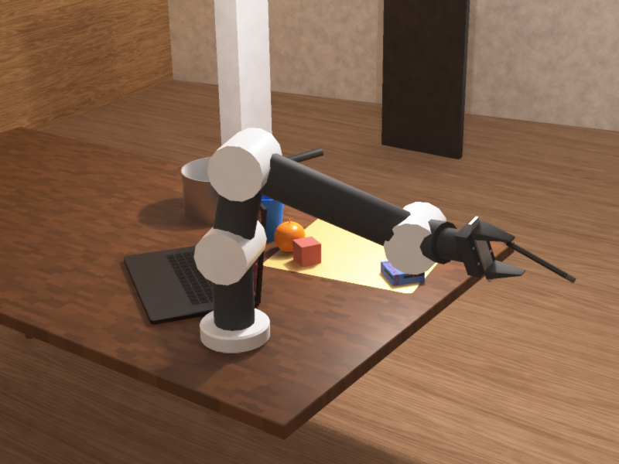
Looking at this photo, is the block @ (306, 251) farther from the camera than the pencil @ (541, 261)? Yes
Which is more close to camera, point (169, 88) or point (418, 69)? Point (418, 69)
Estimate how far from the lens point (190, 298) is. 1.98 m
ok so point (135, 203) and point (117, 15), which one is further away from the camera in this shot Point (117, 15)
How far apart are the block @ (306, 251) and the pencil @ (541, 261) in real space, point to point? 0.67 m
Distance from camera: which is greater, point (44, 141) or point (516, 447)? Point (44, 141)
